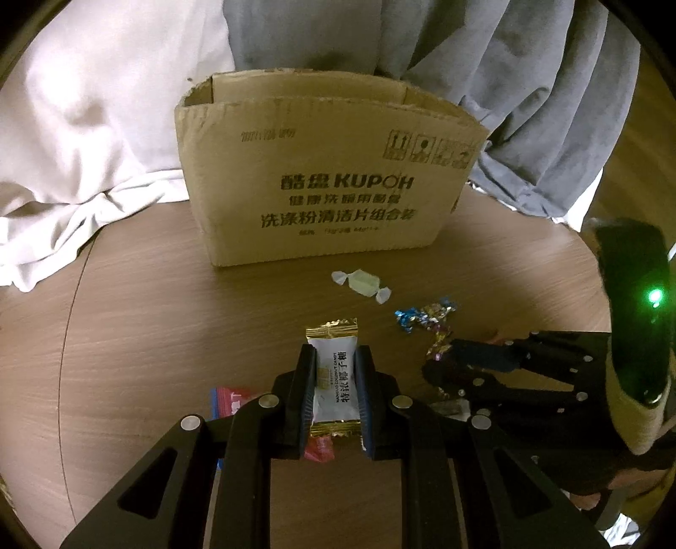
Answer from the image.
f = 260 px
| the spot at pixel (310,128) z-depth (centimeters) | 13.5 |
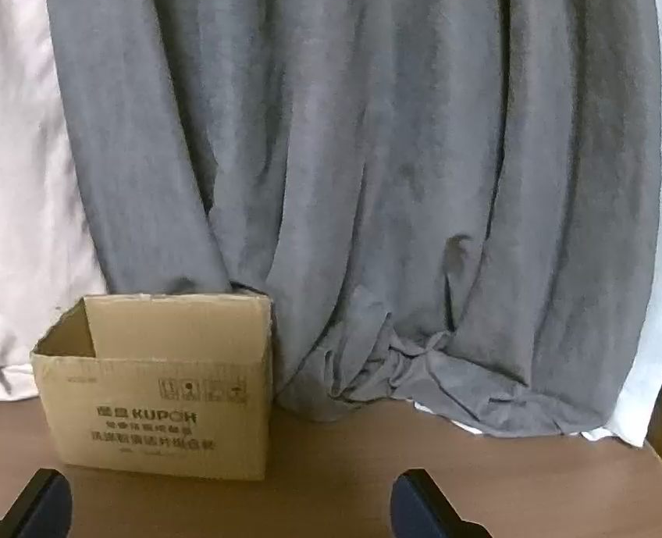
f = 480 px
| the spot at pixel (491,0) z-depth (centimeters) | 41.4 |
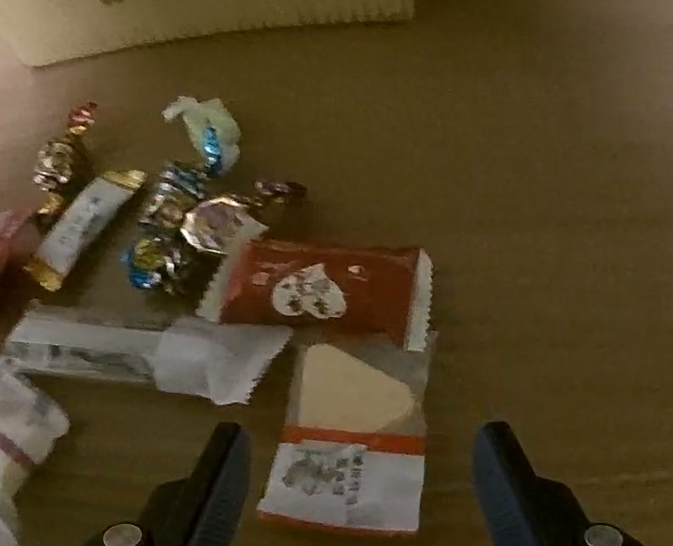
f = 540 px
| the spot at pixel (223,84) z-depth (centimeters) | 22.6 |
